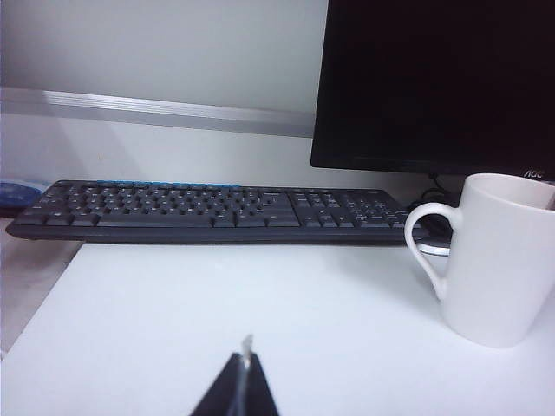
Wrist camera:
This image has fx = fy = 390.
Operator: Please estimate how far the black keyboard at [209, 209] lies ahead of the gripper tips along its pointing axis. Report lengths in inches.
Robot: 12.9in
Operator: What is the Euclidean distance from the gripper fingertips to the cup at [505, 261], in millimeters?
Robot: 255mm
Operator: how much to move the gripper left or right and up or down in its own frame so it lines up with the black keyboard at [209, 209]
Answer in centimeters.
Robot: Left 8.0cm, down 13.9cm
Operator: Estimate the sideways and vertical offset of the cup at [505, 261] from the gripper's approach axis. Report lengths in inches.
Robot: Right 6.6in, down 3.7in
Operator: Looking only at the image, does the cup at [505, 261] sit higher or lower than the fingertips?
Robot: Higher
